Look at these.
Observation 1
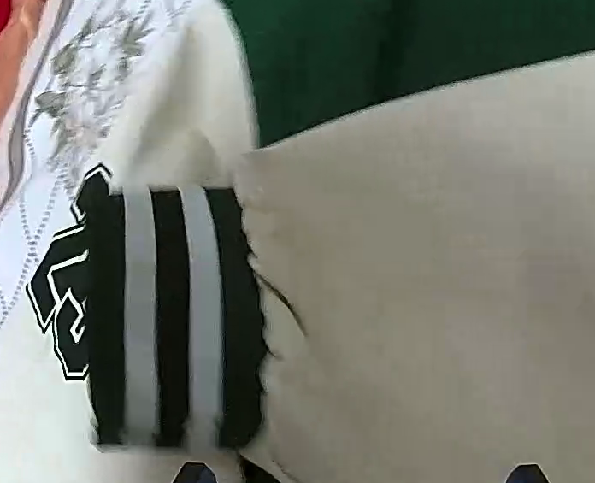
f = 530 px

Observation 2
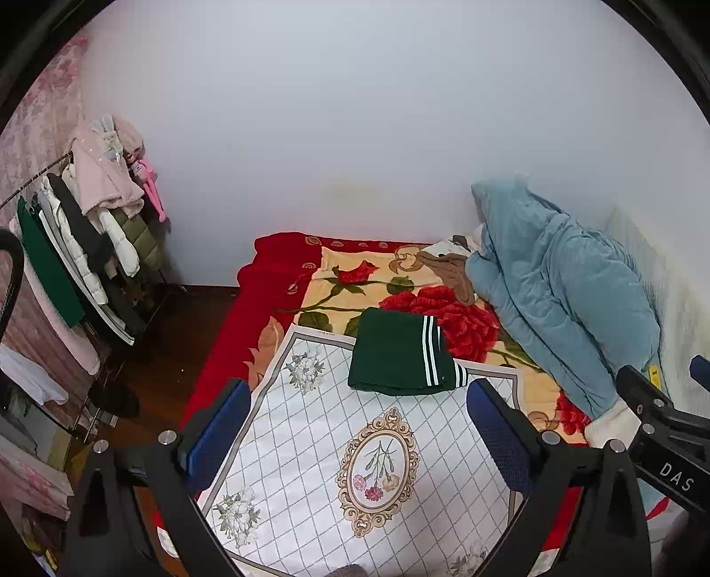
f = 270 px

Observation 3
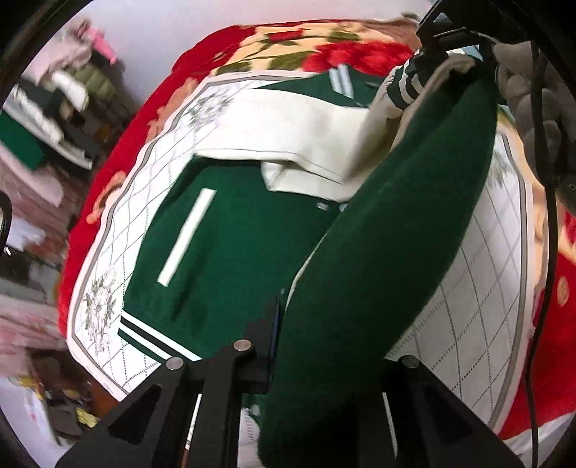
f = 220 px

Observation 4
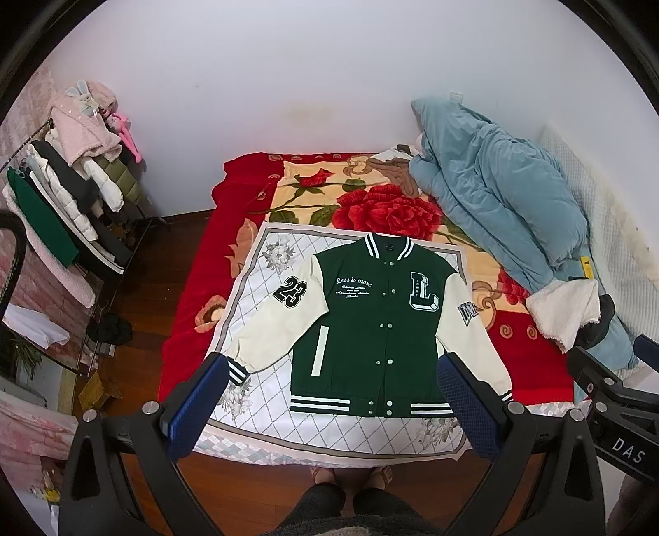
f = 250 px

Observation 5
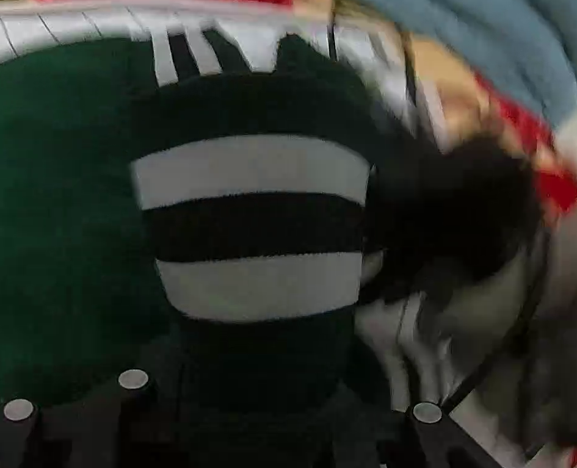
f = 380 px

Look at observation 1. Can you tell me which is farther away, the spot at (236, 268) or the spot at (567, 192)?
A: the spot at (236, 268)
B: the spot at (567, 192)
A: the spot at (236, 268)
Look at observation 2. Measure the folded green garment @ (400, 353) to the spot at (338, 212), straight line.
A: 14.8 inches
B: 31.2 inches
B: 31.2 inches
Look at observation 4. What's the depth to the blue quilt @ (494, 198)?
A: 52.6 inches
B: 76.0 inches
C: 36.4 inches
C: 36.4 inches
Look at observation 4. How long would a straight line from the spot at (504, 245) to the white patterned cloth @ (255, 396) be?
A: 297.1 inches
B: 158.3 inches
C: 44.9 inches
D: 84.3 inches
C: 44.9 inches
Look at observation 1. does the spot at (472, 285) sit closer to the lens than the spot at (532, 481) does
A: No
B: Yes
A: No
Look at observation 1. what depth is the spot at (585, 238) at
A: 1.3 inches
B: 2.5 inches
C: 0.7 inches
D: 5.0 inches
D: 5.0 inches
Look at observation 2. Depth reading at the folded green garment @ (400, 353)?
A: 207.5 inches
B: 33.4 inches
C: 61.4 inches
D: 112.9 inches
B: 33.4 inches
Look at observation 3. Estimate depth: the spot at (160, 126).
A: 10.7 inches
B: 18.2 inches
B: 18.2 inches
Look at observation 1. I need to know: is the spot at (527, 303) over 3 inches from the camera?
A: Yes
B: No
A: Yes
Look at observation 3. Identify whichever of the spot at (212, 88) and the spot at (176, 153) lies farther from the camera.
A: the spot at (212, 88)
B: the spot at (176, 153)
A: the spot at (212, 88)
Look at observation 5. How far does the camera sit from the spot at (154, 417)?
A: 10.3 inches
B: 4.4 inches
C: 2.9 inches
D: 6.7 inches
C: 2.9 inches
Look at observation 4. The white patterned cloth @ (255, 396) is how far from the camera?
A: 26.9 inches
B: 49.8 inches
A: 26.9 inches
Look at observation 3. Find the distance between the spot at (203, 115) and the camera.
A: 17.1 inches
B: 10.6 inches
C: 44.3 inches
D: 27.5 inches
A: 17.1 inches
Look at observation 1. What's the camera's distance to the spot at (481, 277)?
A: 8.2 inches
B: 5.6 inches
B: 5.6 inches
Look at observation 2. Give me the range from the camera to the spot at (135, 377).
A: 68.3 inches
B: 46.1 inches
B: 46.1 inches
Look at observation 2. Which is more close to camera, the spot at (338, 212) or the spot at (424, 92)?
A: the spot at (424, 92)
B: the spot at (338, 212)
A: the spot at (424, 92)
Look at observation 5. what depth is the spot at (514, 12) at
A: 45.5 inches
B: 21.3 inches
B: 21.3 inches
